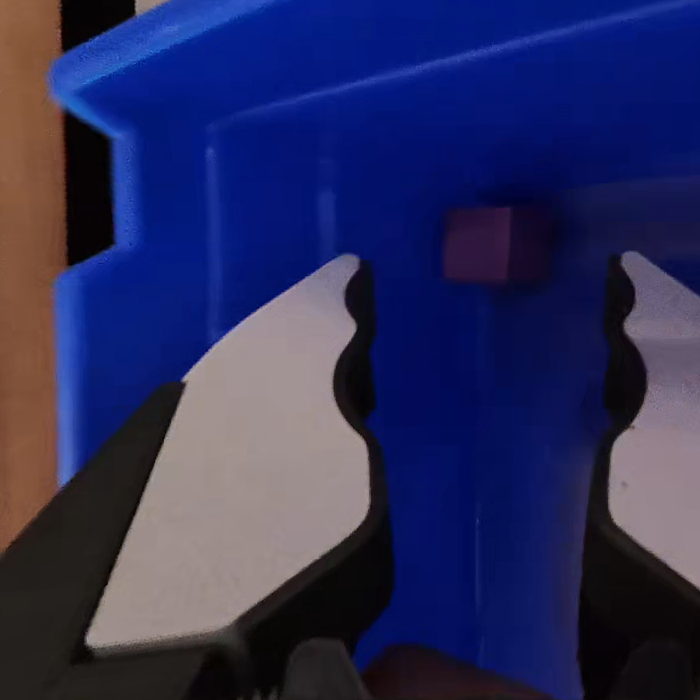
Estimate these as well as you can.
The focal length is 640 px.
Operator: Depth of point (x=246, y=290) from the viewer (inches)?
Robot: Point (x=246, y=290) sits about 5.5 inches away.
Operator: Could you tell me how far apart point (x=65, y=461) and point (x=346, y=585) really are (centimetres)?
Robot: Estimated: 7.0 centimetres.
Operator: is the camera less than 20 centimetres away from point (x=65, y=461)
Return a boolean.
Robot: True
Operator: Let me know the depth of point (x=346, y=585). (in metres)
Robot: 0.073 metres or so.
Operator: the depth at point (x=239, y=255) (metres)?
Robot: Approximately 0.139 metres.
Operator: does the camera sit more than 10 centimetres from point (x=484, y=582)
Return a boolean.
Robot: True
